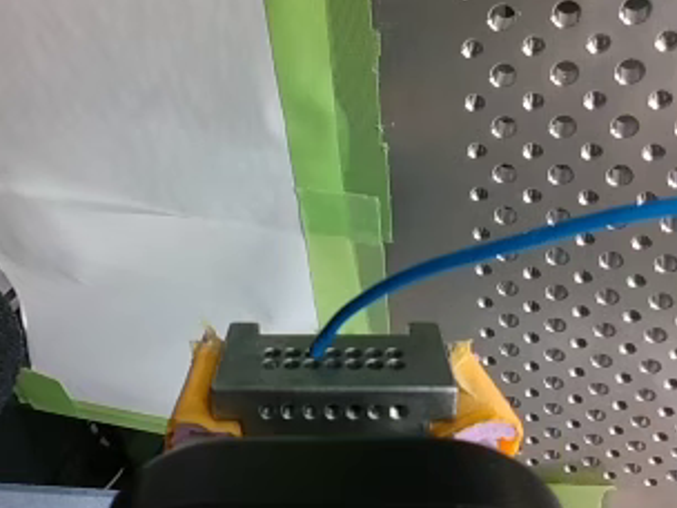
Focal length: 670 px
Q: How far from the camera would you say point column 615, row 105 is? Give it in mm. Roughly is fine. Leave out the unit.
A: 233
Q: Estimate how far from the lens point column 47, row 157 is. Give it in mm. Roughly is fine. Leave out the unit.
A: 367
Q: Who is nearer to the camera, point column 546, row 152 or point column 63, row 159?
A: point column 546, row 152
